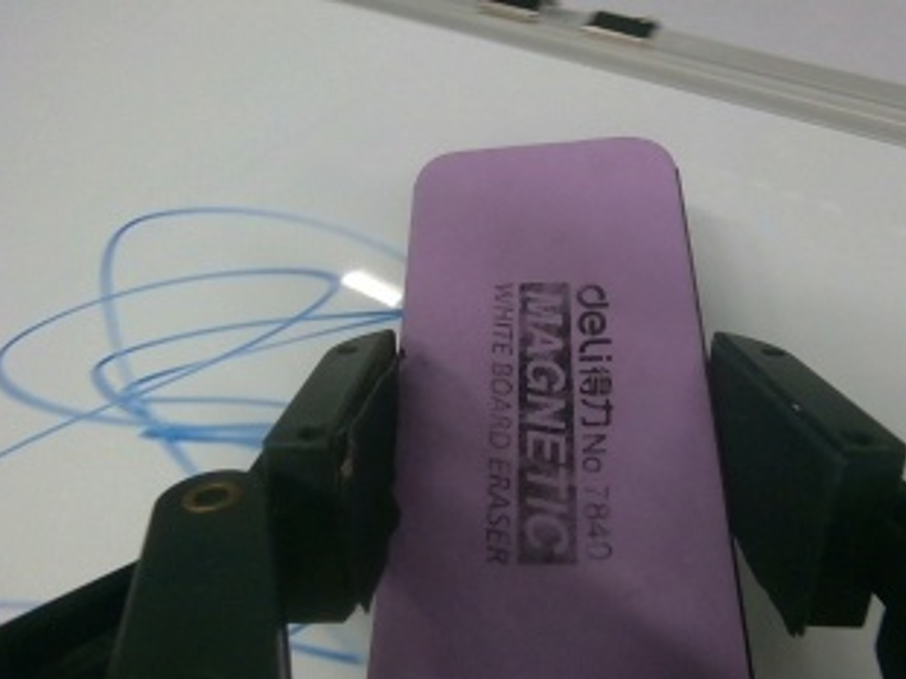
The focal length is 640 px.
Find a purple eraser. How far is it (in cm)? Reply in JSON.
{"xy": [560, 587], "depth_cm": 7.7}
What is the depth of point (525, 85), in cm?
16.8
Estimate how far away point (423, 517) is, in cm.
8.3
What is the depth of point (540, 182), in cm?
10.2
